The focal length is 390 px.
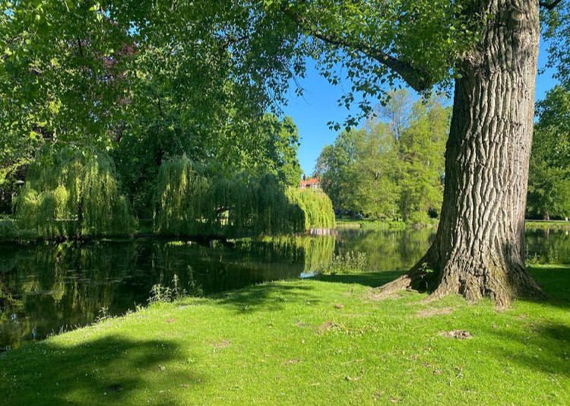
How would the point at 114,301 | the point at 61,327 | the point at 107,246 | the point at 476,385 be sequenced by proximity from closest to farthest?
the point at 476,385 < the point at 61,327 < the point at 114,301 < the point at 107,246

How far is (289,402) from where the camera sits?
3.13m

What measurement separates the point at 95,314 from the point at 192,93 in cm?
506

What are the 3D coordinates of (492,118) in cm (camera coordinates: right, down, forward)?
(288, -116, 542)

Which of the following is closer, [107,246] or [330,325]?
[330,325]

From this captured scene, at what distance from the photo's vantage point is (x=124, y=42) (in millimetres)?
7293

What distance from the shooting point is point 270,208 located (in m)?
19.7

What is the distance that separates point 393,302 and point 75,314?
21.2 feet

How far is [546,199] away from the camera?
45562 millimetres

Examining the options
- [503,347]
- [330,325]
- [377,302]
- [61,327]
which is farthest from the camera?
[61,327]

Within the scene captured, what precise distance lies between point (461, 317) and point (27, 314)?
8.18 metres

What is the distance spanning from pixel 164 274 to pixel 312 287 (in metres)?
6.48

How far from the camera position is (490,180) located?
5.40 m

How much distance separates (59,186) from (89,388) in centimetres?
1583

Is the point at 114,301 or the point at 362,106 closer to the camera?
the point at 362,106

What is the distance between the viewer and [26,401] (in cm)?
330

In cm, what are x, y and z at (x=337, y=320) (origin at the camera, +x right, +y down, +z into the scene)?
(66, 149, 495)

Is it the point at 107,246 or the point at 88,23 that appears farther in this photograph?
the point at 107,246

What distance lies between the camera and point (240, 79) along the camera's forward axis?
8.68 meters

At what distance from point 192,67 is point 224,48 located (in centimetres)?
92

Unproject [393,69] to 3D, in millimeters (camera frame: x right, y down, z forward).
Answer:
(1788, -2202, 6453)

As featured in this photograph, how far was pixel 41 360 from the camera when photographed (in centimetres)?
430

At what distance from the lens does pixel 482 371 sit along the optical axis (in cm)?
353
